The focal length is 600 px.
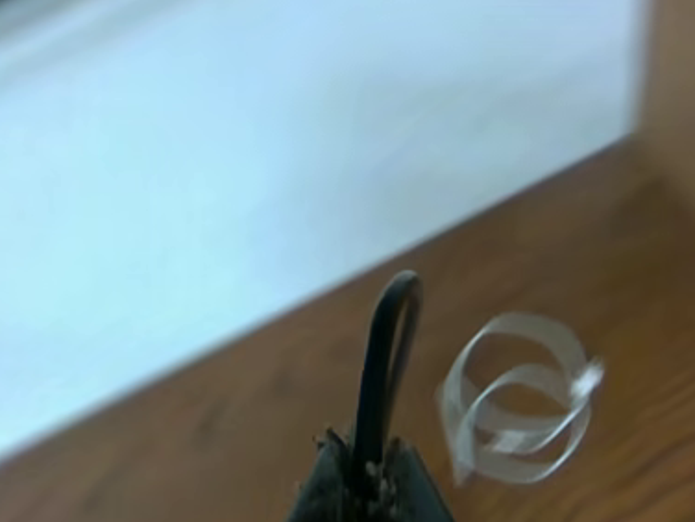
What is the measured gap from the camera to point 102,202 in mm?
482

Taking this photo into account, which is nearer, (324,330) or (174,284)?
(174,284)

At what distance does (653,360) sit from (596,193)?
0.200 m

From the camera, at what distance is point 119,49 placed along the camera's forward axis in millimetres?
406

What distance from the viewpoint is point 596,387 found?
1.734 feet

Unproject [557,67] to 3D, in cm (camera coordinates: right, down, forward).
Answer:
(19.7, -18.1, 56.6)

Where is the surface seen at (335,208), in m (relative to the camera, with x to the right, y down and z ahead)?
(-0.011, -0.050, 0.584)

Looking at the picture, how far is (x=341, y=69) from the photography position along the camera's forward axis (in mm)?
481

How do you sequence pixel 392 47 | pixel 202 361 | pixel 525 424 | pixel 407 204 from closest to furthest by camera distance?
pixel 392 47 → pixel 525 424 → pixel 407 204 → pixel 202 361

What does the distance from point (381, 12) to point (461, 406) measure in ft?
1.138

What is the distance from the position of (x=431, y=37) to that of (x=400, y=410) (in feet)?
1.092

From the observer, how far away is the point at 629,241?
60.1cm

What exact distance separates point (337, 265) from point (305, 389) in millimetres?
135

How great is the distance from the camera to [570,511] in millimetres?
478

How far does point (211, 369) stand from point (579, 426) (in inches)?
15.01

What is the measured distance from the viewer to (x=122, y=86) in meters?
0.424

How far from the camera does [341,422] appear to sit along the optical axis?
580 mm

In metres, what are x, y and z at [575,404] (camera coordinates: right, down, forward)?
(0.203, 0.128, 0.524)

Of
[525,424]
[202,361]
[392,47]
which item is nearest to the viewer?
[392,47]

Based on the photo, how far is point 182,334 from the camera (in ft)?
2.063

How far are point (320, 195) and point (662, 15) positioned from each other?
0.347m

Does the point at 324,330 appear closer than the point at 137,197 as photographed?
No

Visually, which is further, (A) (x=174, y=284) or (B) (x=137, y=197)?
(A) (x=174, y=284)
